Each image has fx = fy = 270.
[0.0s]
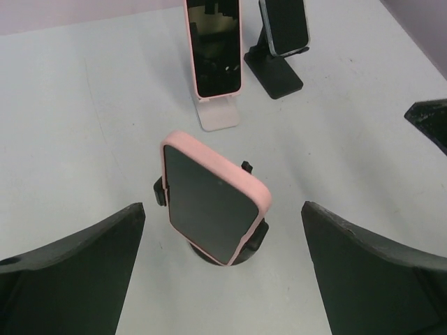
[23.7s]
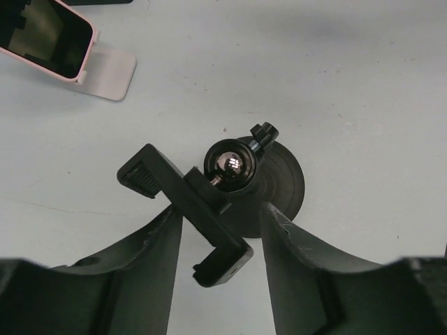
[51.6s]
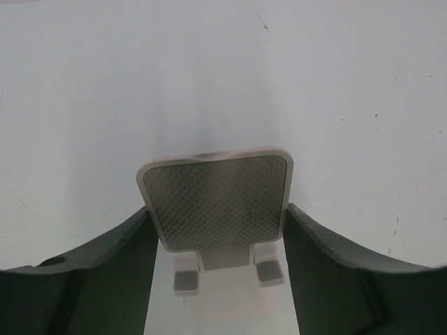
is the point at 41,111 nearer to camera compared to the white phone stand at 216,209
No
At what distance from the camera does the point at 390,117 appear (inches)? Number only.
9.2
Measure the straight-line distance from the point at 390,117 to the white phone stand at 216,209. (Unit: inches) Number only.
7.6
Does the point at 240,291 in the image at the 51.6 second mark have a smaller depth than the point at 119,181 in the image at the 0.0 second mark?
Yes
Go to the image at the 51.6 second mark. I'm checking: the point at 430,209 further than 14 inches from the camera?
No
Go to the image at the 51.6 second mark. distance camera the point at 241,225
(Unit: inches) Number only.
5.4
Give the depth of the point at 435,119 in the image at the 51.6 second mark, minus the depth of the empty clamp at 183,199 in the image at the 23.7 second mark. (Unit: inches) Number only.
4.4
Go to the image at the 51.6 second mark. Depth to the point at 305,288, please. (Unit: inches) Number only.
4.0
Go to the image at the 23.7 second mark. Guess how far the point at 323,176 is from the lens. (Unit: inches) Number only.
11.6
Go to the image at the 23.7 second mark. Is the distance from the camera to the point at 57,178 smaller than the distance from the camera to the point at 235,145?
No
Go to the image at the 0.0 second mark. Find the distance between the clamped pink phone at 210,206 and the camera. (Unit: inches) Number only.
7.4
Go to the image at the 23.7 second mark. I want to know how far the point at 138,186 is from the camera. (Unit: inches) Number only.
5.7
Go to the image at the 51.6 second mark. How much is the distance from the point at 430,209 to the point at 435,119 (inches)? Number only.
3.1
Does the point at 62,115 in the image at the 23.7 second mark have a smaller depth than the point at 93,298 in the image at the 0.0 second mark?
No
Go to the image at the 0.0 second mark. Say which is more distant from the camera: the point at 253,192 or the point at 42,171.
point at 42,171
